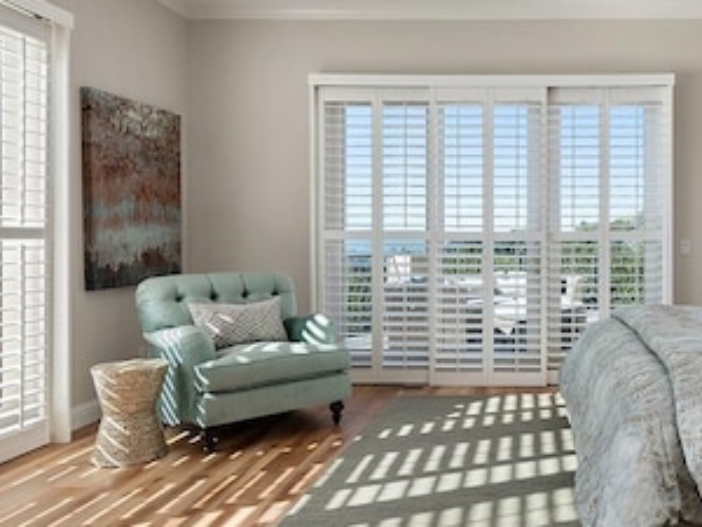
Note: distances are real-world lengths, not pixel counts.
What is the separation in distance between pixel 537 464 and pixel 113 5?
12.2ft

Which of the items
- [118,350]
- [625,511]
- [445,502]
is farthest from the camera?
[118,350]

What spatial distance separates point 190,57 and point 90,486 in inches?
127

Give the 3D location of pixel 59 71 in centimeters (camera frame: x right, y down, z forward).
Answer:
(-158, -109, 396)

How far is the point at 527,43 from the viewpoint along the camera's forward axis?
476 centimetres

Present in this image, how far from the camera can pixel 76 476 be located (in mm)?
3527

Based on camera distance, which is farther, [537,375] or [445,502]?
[537,375]

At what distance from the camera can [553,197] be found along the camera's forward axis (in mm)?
4662

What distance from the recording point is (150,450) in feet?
12.0

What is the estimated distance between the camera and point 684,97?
453cm

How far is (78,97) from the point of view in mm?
4078

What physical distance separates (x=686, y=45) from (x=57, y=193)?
4260 millimetres

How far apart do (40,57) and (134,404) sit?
1.92 m

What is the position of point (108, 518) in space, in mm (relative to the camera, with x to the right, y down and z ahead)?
(-947, 1020, 3001)

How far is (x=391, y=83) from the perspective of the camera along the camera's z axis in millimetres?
4813

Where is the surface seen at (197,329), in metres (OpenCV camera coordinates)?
(-0.81, 0.35, 3.92)

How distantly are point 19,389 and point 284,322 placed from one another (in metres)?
1.43

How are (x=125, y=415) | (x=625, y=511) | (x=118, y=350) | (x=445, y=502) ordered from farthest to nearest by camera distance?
(x=118, y=350)
(x=125, y=415)
(x=445, y=502)
(x=625, y=511)

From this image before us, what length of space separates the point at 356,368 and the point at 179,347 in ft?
5.36

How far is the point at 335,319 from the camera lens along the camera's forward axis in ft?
16.7

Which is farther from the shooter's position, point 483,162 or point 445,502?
point 483,162

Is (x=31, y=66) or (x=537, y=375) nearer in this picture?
(x=31, y=66)

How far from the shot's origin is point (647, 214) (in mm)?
4551
